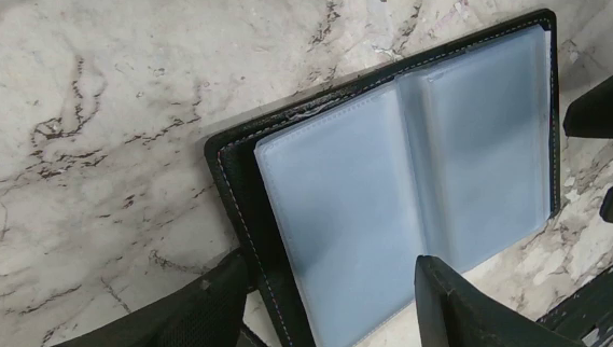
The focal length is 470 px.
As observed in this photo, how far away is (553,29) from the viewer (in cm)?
20.0

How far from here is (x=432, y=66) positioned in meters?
0.174

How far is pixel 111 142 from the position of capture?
0.145 m

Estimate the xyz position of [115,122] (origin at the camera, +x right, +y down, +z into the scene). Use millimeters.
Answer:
(-55, -15, 144)

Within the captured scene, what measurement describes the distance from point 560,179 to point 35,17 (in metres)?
0.221

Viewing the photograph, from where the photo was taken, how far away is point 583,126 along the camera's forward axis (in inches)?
7.49

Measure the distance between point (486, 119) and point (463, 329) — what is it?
0.405 ft

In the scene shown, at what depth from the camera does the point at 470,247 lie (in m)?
0.204

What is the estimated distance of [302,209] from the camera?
0.522 feet

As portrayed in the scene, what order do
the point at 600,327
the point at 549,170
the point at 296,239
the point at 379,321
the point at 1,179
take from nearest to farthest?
the point at 1,179
the point at 296,239
the point at 379,321
the point at 549,170
the point at 600,327

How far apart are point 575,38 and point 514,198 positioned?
8.2cm

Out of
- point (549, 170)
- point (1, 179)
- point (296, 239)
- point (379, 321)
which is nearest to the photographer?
point (1, 179)

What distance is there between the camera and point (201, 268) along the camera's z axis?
6.59 inches

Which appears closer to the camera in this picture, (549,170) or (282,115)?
(282,115)

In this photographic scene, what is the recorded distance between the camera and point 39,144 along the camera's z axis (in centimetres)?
13.7

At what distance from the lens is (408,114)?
0.175 metres

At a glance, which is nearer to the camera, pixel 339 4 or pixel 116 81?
pixel 116 81

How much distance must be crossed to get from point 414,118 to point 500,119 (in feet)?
0.142

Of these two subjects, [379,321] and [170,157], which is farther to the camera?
[379,321]

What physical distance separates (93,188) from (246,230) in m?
0.048

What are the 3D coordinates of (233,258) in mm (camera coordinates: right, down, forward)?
(-22, 26, 143)

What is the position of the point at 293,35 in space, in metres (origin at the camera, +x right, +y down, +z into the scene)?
(-0.004, -0.045, 0.158)

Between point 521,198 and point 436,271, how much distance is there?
112 millimetres
